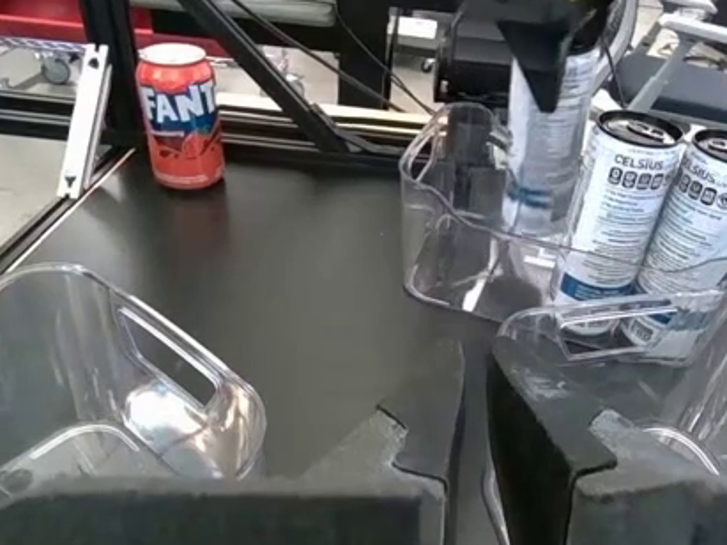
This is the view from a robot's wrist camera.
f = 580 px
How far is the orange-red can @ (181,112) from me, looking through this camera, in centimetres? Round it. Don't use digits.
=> Fifty-two centimetres.
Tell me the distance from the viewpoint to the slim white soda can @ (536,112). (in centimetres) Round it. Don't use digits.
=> Thirty-eight centimetres.
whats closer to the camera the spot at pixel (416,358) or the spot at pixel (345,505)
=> The spot at pixel (345,505).
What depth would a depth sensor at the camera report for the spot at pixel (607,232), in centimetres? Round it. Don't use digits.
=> Thirty-four centimetres.
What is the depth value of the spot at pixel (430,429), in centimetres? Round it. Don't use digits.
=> Seven centimetres.
